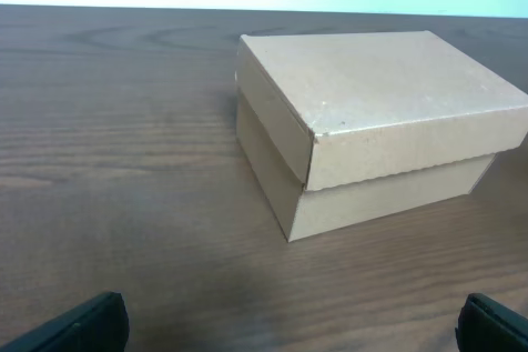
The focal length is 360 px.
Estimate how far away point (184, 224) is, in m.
0.271
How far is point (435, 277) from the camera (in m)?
0.273
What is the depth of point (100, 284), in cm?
22.9
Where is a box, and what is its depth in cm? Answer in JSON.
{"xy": [379, 119], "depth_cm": 21.9}
